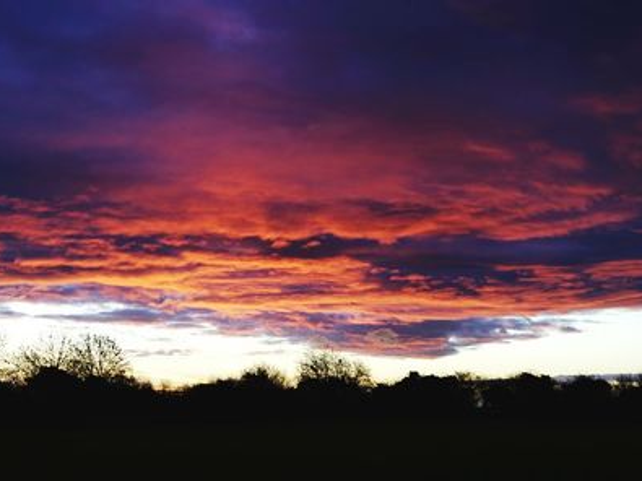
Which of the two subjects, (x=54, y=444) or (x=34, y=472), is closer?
(x=34, y=472)

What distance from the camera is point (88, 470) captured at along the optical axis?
27.7 metres

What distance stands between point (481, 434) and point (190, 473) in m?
33.0

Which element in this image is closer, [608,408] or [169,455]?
[169,455]

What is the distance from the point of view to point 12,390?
2452 inches

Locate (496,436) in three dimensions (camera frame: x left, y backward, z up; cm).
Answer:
(-1264, -5287, -1417)

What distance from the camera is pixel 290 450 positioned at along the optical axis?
125 feet

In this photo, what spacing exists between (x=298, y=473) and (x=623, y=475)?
1204cm

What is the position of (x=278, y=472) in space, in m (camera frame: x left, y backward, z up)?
(1.64, -27.59, -8.92)

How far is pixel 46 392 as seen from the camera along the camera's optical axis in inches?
2686

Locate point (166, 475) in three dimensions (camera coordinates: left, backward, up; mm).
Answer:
(5833, -26771, -8866)

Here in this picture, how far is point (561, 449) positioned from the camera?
40.1 meters

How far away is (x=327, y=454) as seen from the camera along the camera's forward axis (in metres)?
35.9

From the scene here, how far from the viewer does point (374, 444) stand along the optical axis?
141ft

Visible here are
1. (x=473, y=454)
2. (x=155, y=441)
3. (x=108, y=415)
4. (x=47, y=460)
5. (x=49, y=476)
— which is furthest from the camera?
(x=108, y=415)

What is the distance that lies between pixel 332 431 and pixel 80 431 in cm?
2009

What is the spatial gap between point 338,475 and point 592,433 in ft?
119

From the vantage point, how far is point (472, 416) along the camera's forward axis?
80.8 metres

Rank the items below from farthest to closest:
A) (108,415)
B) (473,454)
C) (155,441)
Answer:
(108,415) > (155,441) > (473,454)

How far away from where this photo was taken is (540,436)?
173 feet

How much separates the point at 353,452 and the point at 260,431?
22.6 m

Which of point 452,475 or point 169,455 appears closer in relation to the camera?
point 452,475

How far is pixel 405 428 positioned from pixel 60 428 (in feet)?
97.2
